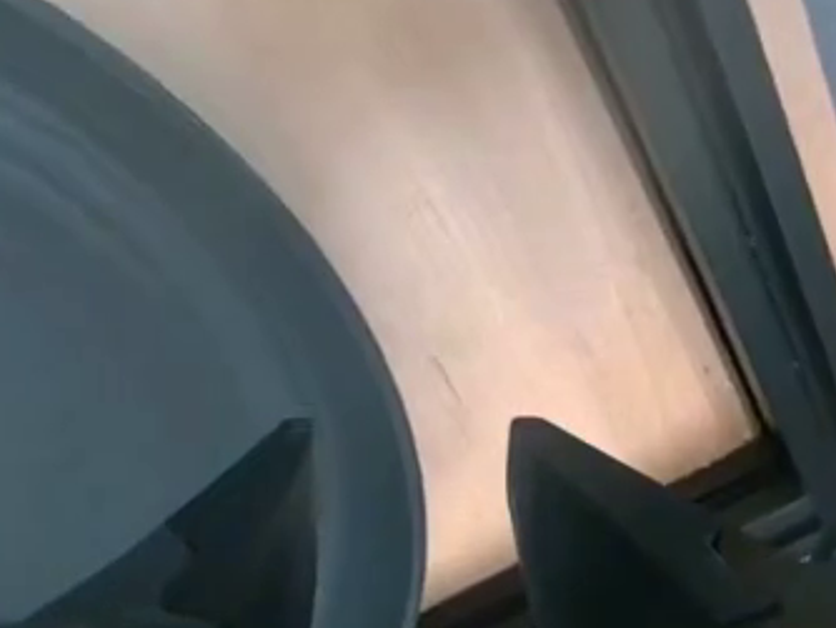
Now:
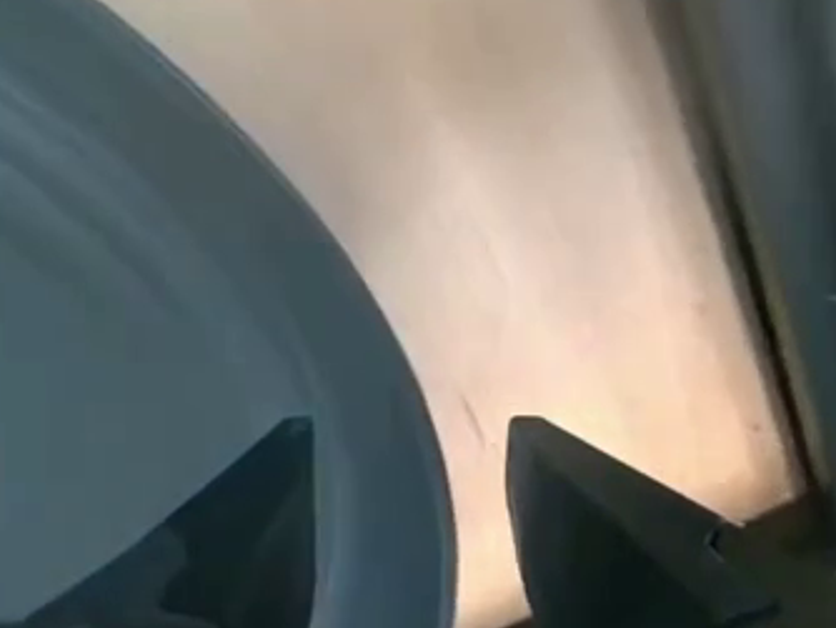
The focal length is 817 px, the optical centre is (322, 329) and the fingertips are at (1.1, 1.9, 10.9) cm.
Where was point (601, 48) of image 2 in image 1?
[520, 29]
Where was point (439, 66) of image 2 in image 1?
[379, 52]
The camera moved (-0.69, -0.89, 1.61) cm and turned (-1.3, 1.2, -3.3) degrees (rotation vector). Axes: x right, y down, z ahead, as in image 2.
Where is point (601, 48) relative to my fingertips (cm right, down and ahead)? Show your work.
Same point in image 1: (520, 29)
Lens distortion: small
Corrected for the turn = (520, 29) rotated by (1.3, -1.2, 3.3) degrees = (521, 21)
Shift in x = 521 - 601 = -80 px
Pixels from centre = 521 - 322 = 199 px
Depth = (focal length × move right - pixels from centre × move ahead) / shift = (817 × (-0.69) - 199 × 1.61) / (-80) = (-563.73 - 320.39) / (-80) = -884.12 / (-80) = 11.1 cm
Right of the camera = (x - centre x) × depth / focal length = (601 - 322) × 11.1 / 817 = 3.8 cm
Down from the camera = (y - centre y) × depth / focal length = (48 - 329) × 11.1 / 817 = -3.8 cm
Offset = (right, down, depth) - fingertips = (3.8, -3.8, 11.1) - (1.1, 1.9, 10.9) = (2.7, -5.7, 0.2) cm
Between the fingers? no
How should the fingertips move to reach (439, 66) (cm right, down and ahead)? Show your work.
Same point in image 1: (379, 52)
Lens distortion: small
Corrected for the turn = (379, 52) rotated by (1.3, -1.2, 3.3) degrees = (379, 35)
Shift in x = 379 - 439 = -60 px
Pixels from centre = 379 - 322 = 57 px
Depth = (focal length × move right - pixels from centre × move ahead) / shift = (817 × (-0.69) - 57 × 1.61) / (-60) = (-563.73 - 91.77) / (-60) = -655.5 / (-60) = 10.9 cm
Right of the camera = (x - centre x) × depth / focal length = (439 - 322) × 10.9 / 817 = 1.6 cm
Down from the camera = (y - centre y) × depth / focal length = (66 - 329) × 10.9 / 817 = -3.5 cm
Offset = (right, down, depth) - fingertips = (1.6, -3.5, 10.9) - (1.1, 1.9, 10.9) = (0.5, -5.4, 0.0) cm
Between the fingers? no
